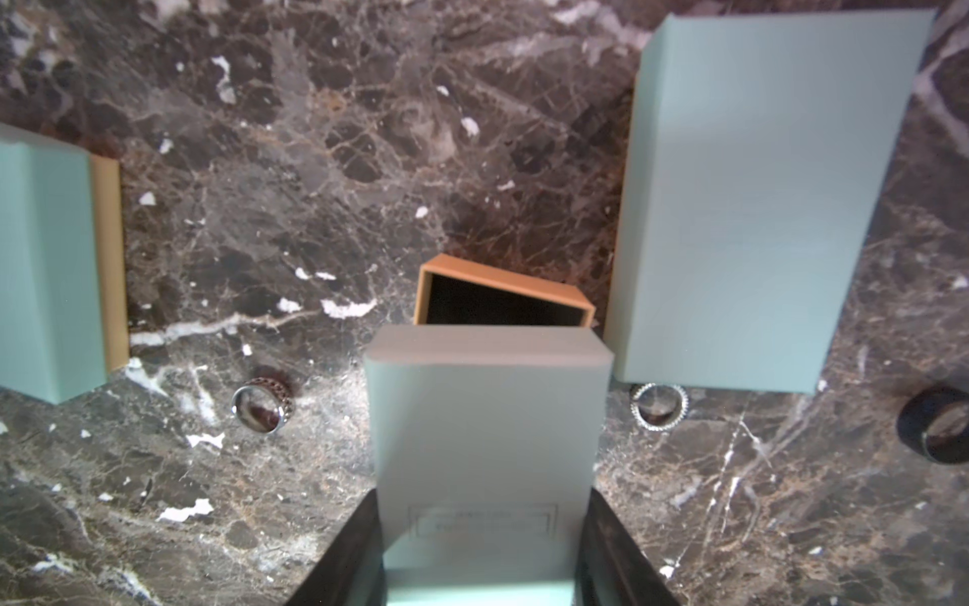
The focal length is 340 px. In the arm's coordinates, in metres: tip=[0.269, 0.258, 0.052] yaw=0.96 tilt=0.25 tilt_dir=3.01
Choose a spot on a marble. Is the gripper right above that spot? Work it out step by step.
Marble: at (338, 142)
Spot straight below the gripper: (481, 505)
Gap right in the picture: about -0.052 m
Gap up in the picture: about 0.095 m
Picture right, in the arm's axes = (cos(yaw), sin(yaw)) = (cos(0.96), sin(0.96)) = (0.574, 0.819)
Picture up, in the arm's axes = (-sin(yaw), cos(yaw)) = (-0.819, 0.574)
Move = gap right * picture right + gap up * picture up = -0.052 * (0.574, 0.819) + 0.095 * (-0.819, 0.574) = (-0.108, 0.012) m
New position = tip + move = (0.269, 0.258) + (-0.108, 0.012) = (0.161, 0.270) m
Length of the move = sqrt((-0.108)^2 + 0.012^2) = 0.109 m
Lined up (within 0.02 m)? 0.109 >= 0.02, so no
